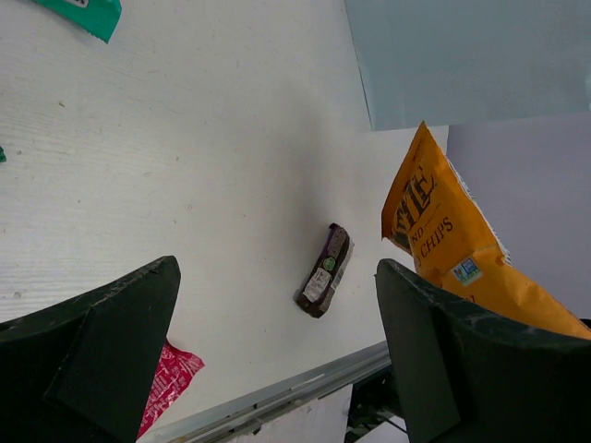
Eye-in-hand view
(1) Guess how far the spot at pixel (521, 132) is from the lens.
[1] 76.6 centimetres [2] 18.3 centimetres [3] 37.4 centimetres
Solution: 1
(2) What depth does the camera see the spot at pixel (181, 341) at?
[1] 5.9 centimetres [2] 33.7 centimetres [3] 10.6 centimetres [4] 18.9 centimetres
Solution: 2
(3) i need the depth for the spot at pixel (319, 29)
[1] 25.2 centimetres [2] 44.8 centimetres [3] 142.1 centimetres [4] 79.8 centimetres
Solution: 2
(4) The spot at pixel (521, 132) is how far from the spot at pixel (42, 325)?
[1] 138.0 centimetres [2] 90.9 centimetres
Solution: 2
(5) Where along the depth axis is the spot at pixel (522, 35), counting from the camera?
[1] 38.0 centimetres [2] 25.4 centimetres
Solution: 1
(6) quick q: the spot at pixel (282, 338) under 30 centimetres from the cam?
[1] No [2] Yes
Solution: 1
